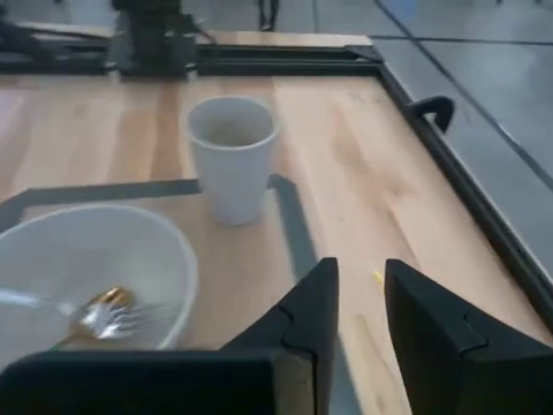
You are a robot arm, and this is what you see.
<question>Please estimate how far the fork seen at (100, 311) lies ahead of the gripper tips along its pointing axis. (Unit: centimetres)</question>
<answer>about 13.9 cm</answer>
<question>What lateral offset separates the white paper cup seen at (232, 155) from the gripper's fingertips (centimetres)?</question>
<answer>left: 8.8 cm</answer>
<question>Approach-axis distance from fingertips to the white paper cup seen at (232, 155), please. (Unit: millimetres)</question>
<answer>about 204 mm</answer>
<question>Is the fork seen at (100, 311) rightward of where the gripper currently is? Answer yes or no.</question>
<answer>no</answer>
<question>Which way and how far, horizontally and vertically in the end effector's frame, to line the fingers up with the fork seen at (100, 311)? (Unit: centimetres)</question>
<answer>left: 18.1 cm / down: 11.4 cm</answer>
